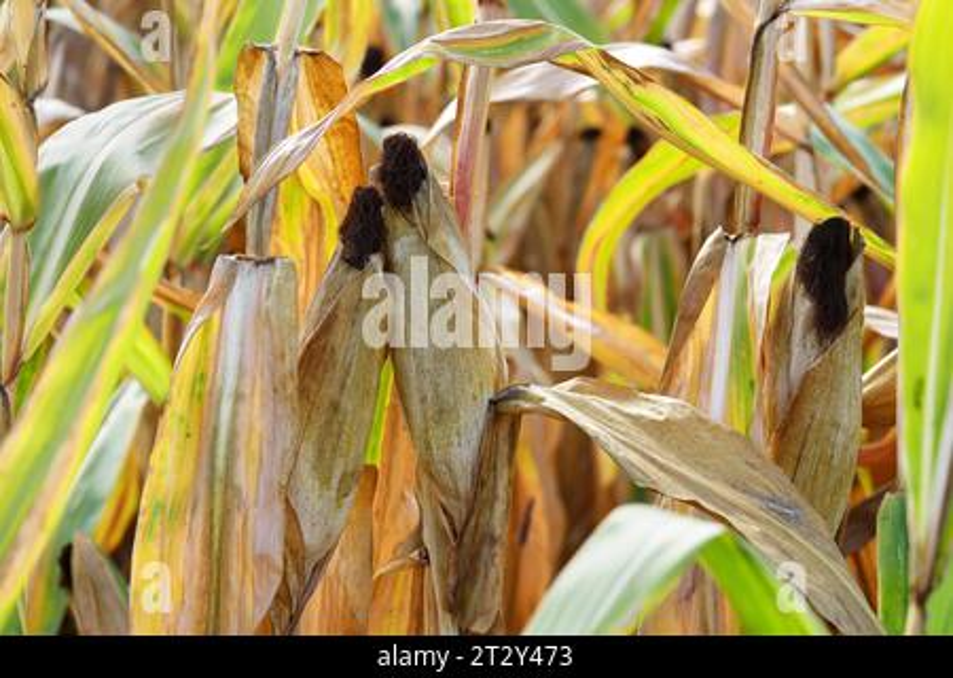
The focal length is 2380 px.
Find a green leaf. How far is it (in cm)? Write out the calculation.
Location: (577, 58)
Opposite edges: (284, 140), (888, 248)
Size in the image = √((888 - 284)² + (248 - 140)²) = 614 px
Physical size ≈ 34.7 cm
Distance from the camera = focal length × physical size / size in the image = 2380 × 34.7 / 614 = 134.5 cm
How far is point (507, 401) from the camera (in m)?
1.284
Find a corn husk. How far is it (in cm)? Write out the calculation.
Location: (445, 401)
Opposite edges: (407, 138), (475, 630)
Size in the image = √((475 - 407)² + (630 - 138)²) = 497 px
Physical size ≈ 26.7 cm
Distance from the camera = focal length × physical size / size in the image = 2380 × 26.7 / 497 = 127.9 cm
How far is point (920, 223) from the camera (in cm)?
120.2
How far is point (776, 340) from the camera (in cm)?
133.0
